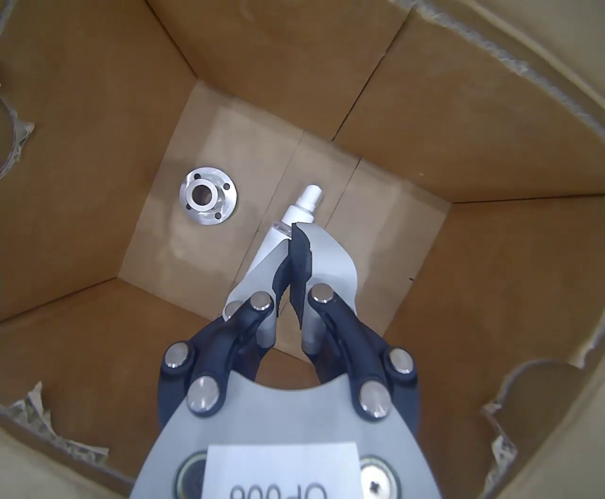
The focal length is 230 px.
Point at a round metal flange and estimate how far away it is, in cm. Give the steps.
Pixel: (206, 193)
Endpoints: (208, 167), (208, 224)
Size in pixels = 224 − 167 = 57 px
True size ≈ 5.6 cm
Distance = focal length × true size / size in pixels = 230 × 5.6 / 57 = 22.6 cm
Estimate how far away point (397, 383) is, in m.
0.063
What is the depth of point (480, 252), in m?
0.169
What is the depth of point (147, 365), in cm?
16.0
